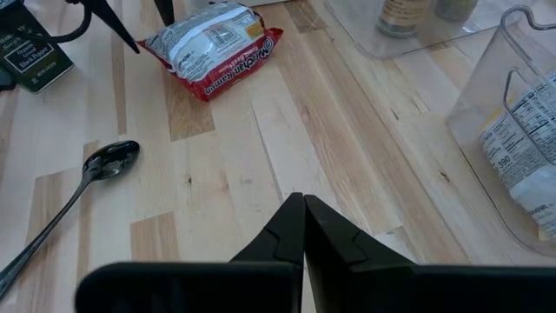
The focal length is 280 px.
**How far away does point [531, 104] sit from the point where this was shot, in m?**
0.202 meters

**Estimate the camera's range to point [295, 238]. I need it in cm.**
6.9 centimeters

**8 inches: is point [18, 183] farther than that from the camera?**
yep

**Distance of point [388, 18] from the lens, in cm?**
33.2 centimeters

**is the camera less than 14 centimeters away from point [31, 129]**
nope

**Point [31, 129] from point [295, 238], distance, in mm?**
355 millimeters

